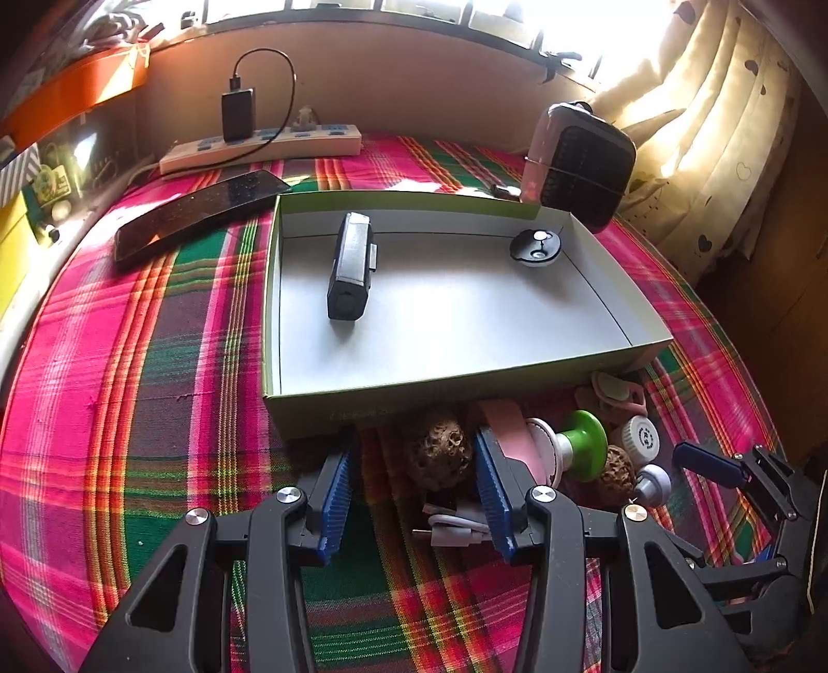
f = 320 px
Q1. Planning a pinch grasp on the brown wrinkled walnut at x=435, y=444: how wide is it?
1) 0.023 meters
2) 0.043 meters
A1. 1)

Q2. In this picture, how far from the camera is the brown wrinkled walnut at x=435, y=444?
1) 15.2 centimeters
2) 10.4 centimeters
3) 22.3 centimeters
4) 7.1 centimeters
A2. 2)

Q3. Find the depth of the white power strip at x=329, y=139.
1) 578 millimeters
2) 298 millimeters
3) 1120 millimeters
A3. 2)

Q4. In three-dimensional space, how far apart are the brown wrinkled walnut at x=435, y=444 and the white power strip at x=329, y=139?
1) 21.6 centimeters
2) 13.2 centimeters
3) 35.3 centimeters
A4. 3)

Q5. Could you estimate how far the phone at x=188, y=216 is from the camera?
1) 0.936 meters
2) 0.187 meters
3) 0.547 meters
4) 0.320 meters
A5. 2)

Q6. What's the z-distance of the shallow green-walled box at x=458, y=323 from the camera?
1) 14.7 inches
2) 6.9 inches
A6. 2)

